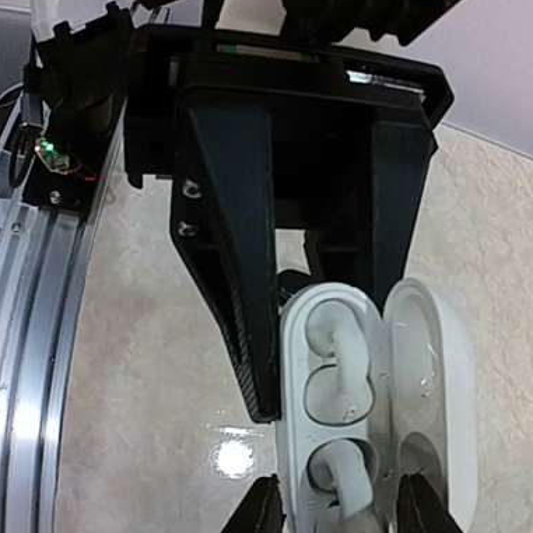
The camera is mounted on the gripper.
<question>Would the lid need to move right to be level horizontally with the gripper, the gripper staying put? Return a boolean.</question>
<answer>False</answer>
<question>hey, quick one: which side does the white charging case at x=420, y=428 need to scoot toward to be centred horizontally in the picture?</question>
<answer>Left</answer>
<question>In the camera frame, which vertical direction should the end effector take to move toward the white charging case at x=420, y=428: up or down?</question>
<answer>Up</answer>
